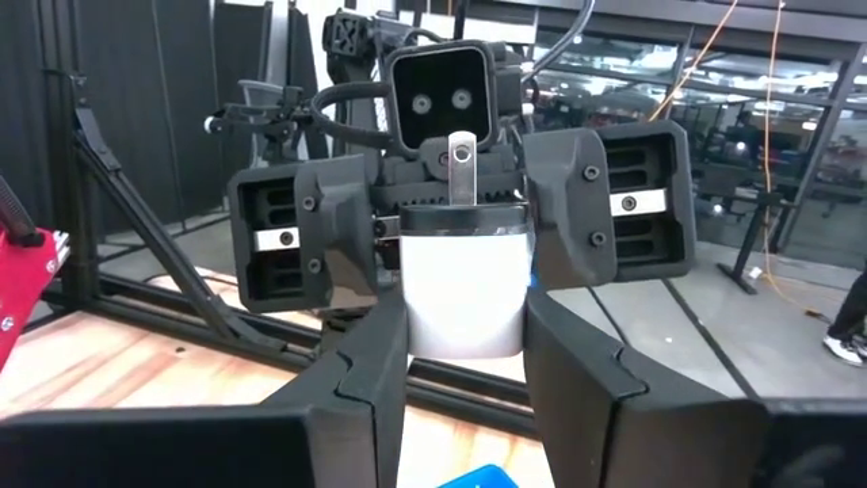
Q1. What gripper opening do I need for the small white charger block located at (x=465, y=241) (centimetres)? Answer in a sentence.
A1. In reality, the small white charger block located at (x=465, y=241) is 2.8 centimetres wide.

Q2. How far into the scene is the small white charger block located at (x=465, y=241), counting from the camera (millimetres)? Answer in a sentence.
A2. The camera sees the small white charger block located at (x=465, y=241) at a depth of 95 millimetres.

